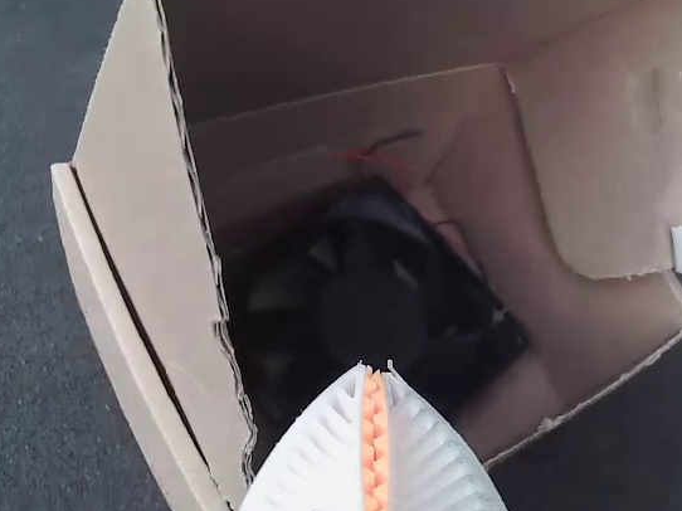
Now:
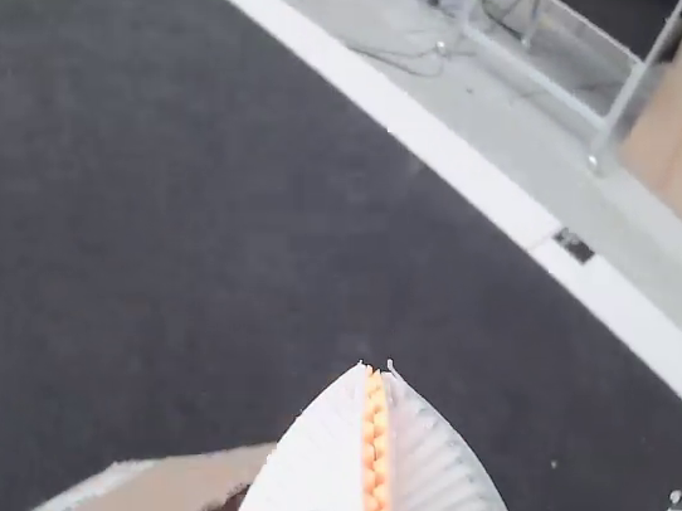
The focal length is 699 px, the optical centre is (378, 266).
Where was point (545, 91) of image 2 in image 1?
out of view
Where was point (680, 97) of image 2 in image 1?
out of view
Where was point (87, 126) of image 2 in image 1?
out of view
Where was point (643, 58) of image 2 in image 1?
out of view
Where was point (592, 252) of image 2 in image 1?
out of view
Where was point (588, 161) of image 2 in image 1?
out of view
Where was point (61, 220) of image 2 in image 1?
out of view
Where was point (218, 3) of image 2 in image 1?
out of view
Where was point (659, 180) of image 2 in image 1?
out of view
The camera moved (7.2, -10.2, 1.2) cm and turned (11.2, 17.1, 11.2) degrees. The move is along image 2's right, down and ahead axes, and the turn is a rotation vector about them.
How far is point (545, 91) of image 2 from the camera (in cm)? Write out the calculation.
Match in image 1: out of view, so can't triangulate
Estimated depth ≈ 350.2 cm
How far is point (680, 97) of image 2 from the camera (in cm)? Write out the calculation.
Match in image 1: out of view, so can't triangulate
Estimated depth ≈ 295.5 cm
